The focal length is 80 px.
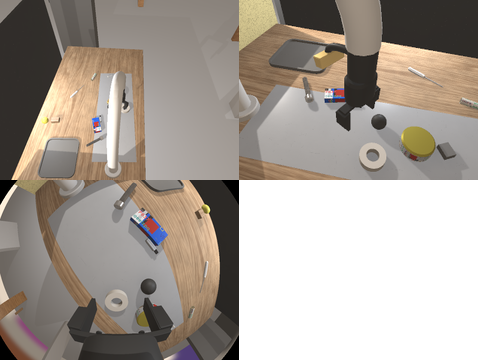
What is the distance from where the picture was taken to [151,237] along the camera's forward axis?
184mm

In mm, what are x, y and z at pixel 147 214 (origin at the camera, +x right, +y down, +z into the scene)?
(68, -136, 171)

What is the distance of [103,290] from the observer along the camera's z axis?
0.233m

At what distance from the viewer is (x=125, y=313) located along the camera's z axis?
0.832 ft

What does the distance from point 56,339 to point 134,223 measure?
144.4 centimetres

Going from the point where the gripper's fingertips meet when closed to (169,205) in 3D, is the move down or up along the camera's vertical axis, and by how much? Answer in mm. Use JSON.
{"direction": "up", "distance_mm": 256}

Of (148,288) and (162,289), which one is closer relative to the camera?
(148,288)

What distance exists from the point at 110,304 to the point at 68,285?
14.1 cm

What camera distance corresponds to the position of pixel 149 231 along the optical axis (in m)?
0.181

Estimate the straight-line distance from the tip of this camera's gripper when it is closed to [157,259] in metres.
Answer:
0.163

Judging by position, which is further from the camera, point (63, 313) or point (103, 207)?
point (63, 313)

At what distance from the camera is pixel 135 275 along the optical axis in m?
0.225

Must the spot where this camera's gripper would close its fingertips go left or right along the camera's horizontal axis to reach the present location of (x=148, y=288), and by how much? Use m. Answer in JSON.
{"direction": "right", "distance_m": 0.068}

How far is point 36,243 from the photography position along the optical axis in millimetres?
752

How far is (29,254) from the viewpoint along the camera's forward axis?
30.51 inches

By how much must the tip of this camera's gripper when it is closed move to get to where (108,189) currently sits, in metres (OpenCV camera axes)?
(-0.033, -0.285, 0.047)

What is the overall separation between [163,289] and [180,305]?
136 mm

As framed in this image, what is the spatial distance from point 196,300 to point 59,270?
565 mm

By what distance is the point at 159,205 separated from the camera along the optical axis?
18.1 centimetres

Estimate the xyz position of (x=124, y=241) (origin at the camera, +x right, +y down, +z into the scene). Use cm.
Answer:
(1.3, -7.1, 20.5)

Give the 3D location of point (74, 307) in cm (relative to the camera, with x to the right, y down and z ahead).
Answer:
(-61.3, 51.5, 97.0)

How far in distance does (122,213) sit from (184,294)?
13.79 inches

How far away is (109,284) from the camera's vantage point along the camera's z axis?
9.02 inches

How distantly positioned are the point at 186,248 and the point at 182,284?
0.125m

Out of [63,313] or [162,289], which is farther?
[63,313]
